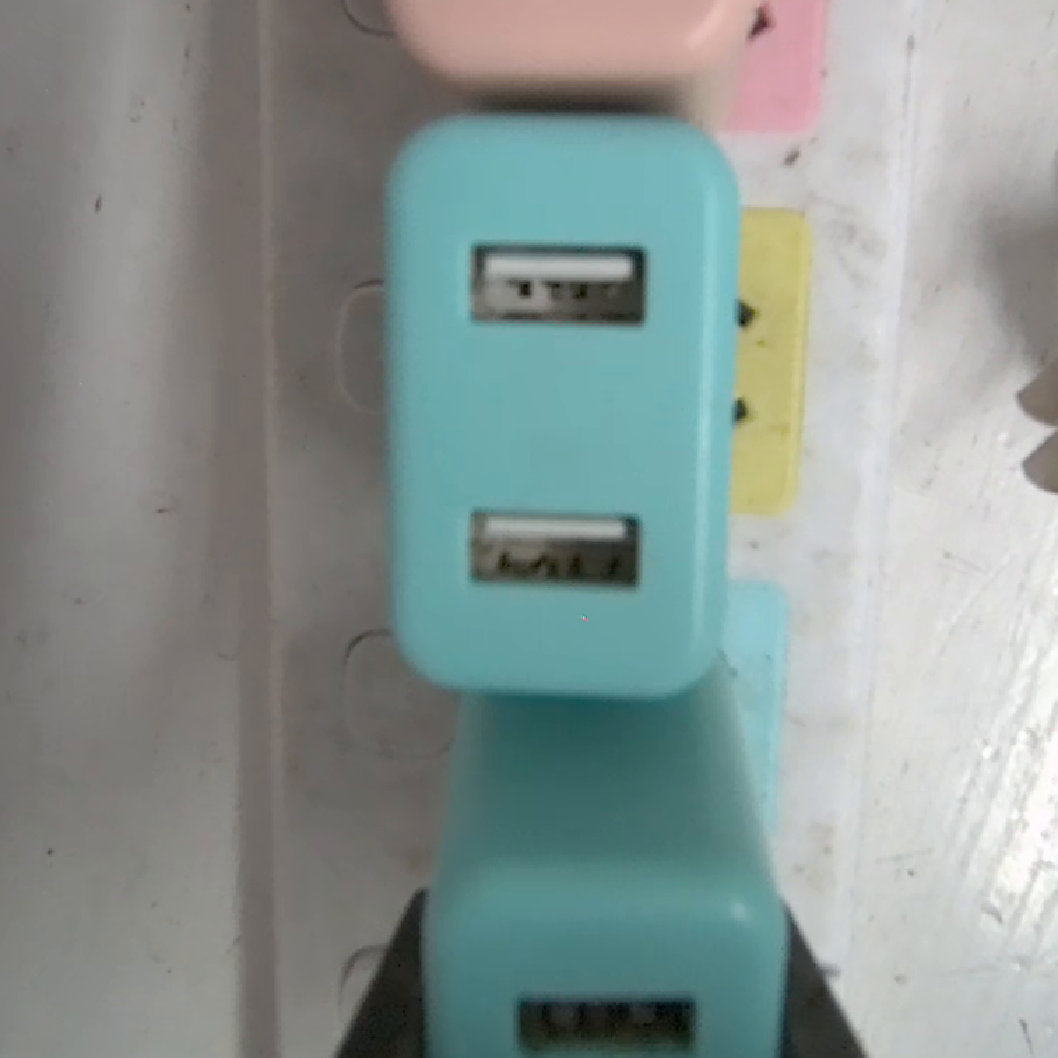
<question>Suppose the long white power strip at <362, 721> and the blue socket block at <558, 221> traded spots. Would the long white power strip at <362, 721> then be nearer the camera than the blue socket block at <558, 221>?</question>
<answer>yes</answer>
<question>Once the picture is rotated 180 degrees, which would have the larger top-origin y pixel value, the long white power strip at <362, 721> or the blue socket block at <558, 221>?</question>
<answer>the blue socket block</answer>
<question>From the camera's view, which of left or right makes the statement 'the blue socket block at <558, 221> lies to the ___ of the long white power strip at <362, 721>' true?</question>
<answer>right</answer>
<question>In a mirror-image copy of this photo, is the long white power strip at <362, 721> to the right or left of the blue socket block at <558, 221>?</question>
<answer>right</answer>
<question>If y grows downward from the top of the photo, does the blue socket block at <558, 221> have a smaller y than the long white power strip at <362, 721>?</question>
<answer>yes</answer>
